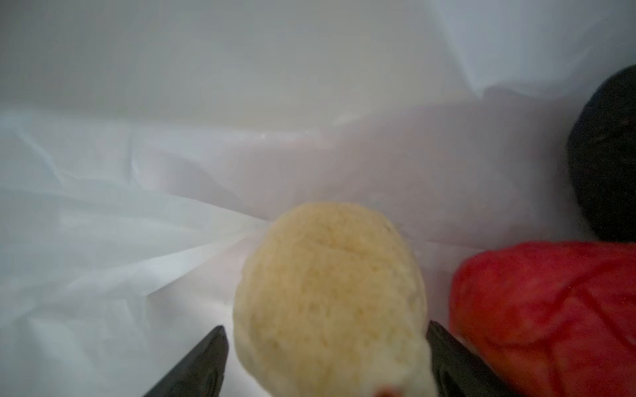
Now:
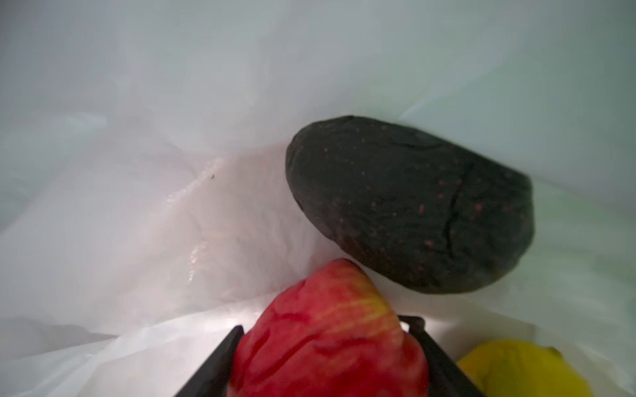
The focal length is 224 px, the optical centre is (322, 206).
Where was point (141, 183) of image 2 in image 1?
[361, 114]
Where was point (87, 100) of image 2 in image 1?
[328, 21]
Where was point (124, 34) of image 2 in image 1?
out of view
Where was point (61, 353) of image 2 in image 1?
[226, 262]
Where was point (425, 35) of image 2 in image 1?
out of view
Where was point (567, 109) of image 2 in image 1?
out of view
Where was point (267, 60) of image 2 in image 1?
[547, 12]
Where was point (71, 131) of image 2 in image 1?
[303, 48]
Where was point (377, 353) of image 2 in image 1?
moved
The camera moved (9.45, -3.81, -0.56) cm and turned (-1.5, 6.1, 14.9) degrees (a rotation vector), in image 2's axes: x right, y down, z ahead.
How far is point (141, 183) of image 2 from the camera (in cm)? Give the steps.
In image 1: (361, 114)
Lens distortion: small
Without the rotation = (361, 114) rotated by (1.5, -6.1, -14.9) degrees = (312, 104)
Shift in x = 312 - 141 = 171 px
Pixels from centre = 312 - 322 = -10 px
Depth = (focal length × move right - pixels from centre × move ahead) / shift = (224 × 9.45 - (-10) × (-0.56)) / 171 = (2116.8 - 5.6) / 171 = 2111.2 / 171 = 12.3 cm
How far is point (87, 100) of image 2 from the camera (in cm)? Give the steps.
In image 1: (328, 21)
Lens distortion: small, but non-square pixels can throw off triangulation
Depth by eye ≈ 12.2 cm
